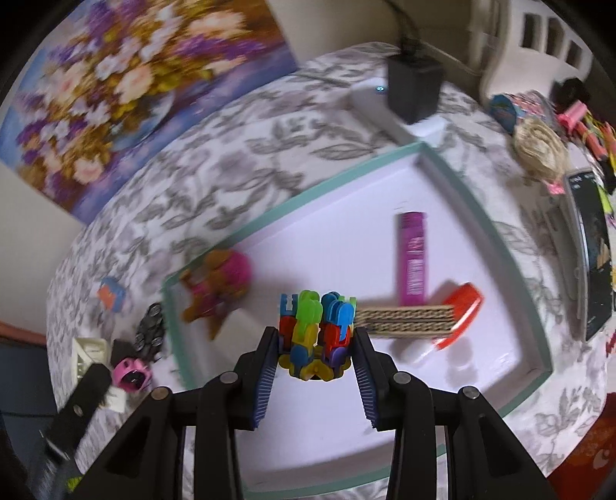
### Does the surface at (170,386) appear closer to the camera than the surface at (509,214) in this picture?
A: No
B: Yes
A: No

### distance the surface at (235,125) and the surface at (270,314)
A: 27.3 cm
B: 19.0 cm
A: 27.3 cm

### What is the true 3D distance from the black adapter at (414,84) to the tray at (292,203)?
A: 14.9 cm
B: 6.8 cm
A: 14.9 cm

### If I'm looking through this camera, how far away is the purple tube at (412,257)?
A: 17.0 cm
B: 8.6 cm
A: 17.0 cm

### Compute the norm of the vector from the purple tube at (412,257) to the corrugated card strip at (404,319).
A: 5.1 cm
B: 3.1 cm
A: 5.1 cm

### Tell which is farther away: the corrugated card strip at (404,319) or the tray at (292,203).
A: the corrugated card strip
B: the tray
B: the tray

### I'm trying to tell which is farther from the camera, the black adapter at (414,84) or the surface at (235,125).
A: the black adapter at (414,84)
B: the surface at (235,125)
B: the surface at (235,125)

